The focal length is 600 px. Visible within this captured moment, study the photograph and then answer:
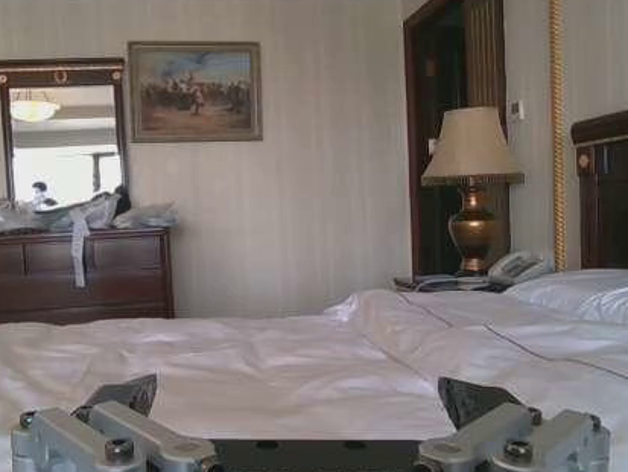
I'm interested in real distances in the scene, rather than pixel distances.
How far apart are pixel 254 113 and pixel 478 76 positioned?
138.9 centimetres

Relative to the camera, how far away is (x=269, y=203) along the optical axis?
3.80 m

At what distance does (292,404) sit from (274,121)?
118.59 inches

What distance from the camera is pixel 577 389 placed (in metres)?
0.80

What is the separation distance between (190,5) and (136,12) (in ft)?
1.11

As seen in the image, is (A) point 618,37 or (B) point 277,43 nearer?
(A) point 618,37

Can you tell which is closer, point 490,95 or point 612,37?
point 612,37

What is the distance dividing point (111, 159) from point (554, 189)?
2437 mm

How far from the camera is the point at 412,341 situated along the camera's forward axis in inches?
48.34

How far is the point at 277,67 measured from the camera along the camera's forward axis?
3.79 meters

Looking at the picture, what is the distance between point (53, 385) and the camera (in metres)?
1.09

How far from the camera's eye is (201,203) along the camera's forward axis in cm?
369.7

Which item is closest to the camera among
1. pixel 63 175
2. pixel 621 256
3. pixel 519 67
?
pixel 621 256

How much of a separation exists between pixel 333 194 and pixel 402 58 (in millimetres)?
996

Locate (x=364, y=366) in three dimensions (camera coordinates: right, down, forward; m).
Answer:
(0.094, 0.249, 1.146)

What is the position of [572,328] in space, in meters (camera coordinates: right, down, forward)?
(0.463, 0.166, 1.103)

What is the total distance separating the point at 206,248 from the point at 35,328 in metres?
2.06

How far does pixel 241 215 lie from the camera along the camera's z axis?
3.75m

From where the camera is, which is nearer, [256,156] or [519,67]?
[519,67]

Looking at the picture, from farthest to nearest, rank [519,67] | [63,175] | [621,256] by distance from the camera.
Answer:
1. [63,175]
2. [519,67]
3. [621,256]

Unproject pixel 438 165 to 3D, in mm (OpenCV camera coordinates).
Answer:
(542, -310, 2679)

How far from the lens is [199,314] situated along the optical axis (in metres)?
3.70

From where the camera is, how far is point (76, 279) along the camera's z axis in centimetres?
306.5
